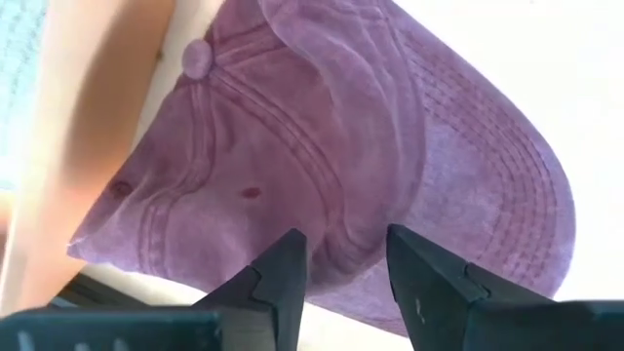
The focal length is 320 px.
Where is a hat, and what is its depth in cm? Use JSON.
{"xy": [332, 132], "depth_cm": 11.1}
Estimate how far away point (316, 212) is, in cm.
11.2
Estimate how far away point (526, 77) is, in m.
0.140
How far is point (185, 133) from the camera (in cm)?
12.4
